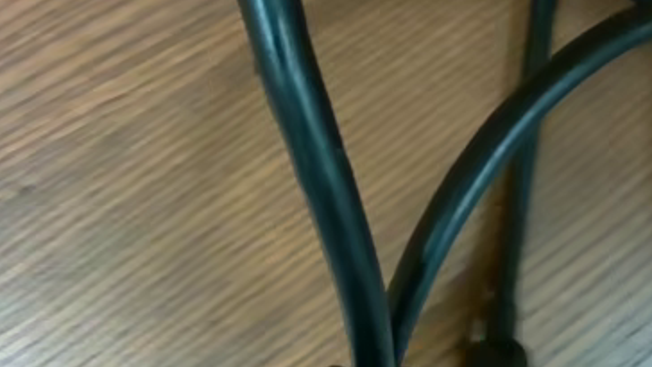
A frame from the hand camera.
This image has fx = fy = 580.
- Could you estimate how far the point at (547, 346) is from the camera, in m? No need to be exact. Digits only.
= 0.12
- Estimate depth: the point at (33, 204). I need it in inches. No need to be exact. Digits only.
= 5
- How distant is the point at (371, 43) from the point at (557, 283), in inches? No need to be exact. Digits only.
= 3
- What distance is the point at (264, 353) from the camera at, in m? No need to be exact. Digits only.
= 0.12
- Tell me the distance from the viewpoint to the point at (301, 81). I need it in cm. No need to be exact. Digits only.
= 6
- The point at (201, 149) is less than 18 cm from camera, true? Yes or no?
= yes
